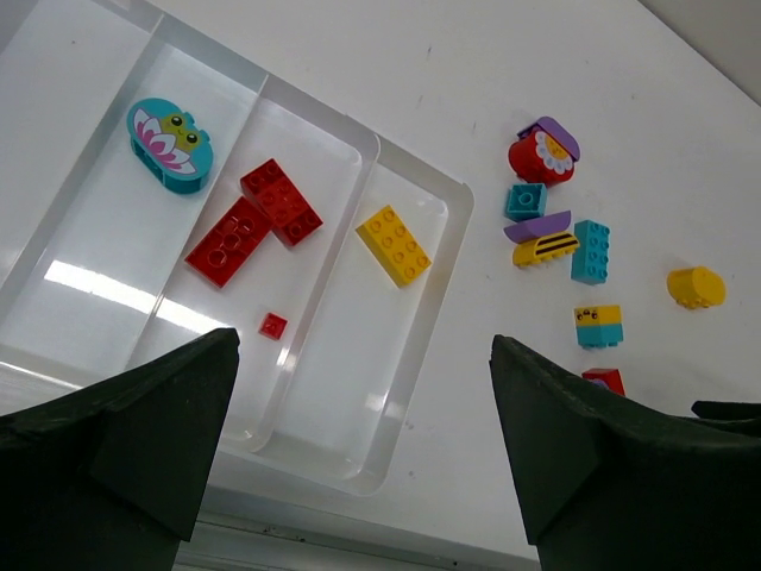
<question>From the camera's view, to catch the purple brick at <532, 228> before it topples sideways into the yellow brick at <384, 232>, put the support on its right or left side?</question>
<answer>Left</answer>
<question>If you pan a magnifier upward starting at the photo's bottom edge, which of the purple brick at <532, 228> or the small red plastic cube at <274, 326> does it pass over first?</question>
<answer>The small red plastic cube</answer>
<question>Suppose a caption reads 'the purple brick at <532, 228> appears on the right side of the yellow brick at <384, 232>'. Is the caption in error?</question>
<answer>No</answer>
<question>If the photo is revealed on screen with an upward wipe, which of the purple brick at <532, 228> or the small red plastic cube at <274, 326> shows up first?</question>
<answer>The small red plastic cube</answer>
